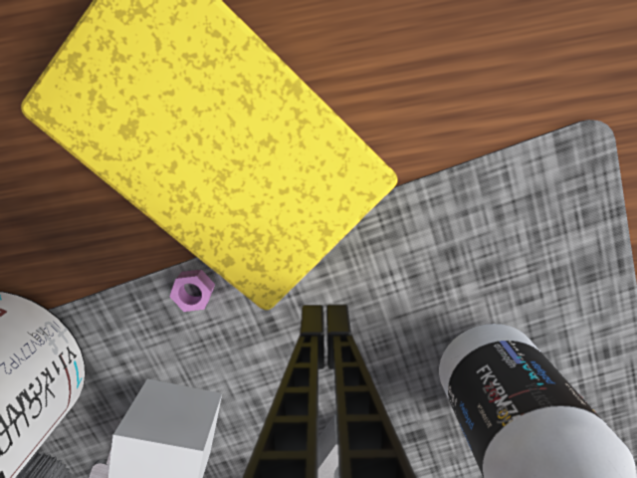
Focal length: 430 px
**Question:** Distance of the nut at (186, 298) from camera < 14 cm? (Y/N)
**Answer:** N

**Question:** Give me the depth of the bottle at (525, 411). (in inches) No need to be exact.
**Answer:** 6

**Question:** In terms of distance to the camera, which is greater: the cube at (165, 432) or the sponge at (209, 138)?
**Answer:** cube

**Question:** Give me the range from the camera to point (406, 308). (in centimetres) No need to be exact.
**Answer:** 20

